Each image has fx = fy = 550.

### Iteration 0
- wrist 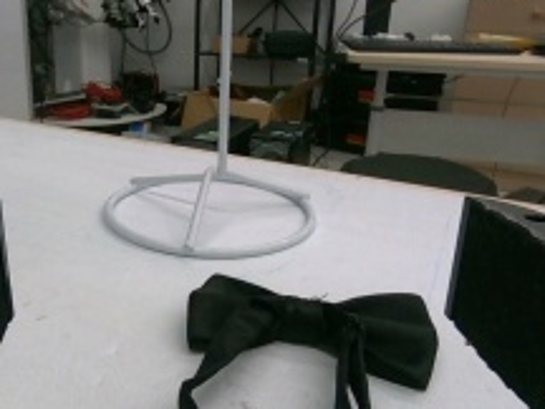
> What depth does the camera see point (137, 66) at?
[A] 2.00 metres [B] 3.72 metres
B

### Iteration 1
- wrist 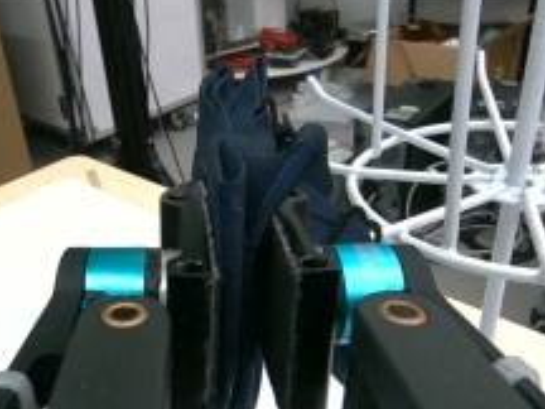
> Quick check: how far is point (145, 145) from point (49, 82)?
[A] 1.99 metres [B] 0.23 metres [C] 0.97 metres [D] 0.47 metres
C
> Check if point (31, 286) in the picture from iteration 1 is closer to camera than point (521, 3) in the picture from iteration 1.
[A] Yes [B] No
A

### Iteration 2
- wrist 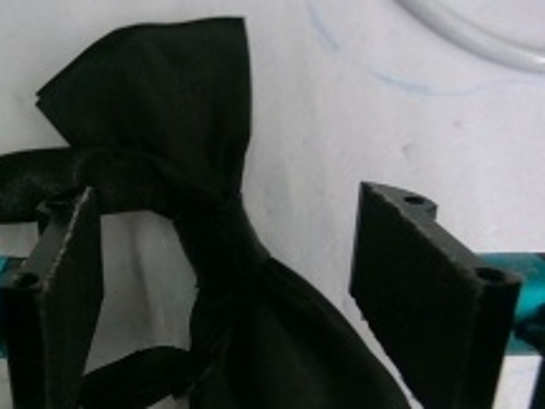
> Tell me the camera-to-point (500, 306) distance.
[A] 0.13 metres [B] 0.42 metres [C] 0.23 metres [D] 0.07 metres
D
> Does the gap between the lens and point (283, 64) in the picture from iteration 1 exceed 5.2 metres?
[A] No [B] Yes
A
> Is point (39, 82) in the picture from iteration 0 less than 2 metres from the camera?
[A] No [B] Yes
A
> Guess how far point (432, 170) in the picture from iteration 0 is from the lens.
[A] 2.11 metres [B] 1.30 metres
B
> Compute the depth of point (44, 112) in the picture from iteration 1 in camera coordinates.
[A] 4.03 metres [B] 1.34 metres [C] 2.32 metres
C
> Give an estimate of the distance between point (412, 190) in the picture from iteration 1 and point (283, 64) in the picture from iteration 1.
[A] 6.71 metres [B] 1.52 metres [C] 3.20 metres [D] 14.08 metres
B
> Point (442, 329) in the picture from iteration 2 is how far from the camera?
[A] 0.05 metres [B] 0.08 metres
B
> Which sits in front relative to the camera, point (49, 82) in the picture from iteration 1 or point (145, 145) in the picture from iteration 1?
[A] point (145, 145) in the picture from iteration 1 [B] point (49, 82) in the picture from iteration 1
A
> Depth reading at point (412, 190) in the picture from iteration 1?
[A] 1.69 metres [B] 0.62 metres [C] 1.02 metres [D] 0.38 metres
A
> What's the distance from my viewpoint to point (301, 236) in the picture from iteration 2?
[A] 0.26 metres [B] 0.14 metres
B
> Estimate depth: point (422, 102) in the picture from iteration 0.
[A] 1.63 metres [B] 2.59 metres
B
